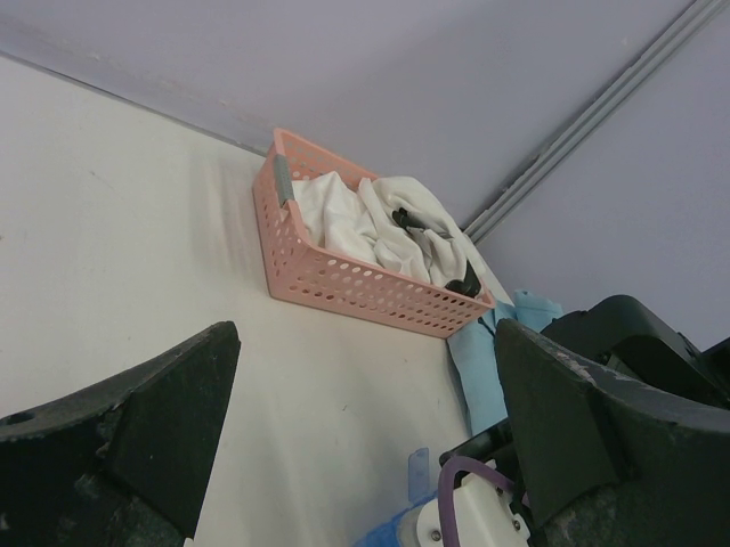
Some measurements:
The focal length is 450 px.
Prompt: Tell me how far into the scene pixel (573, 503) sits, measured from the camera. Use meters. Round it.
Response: 0.09 meters from the camera.

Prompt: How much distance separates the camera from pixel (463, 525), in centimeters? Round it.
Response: 21 centimeters, roughly.

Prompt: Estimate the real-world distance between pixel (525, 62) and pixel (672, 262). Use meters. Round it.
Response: Around 0.40 meters, point to point.

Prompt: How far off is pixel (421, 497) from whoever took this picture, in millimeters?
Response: Somewhere near 357 millimeters.

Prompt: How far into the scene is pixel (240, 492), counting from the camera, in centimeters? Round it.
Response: Close to 29 centimeters.

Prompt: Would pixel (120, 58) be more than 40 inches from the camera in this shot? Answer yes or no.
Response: No

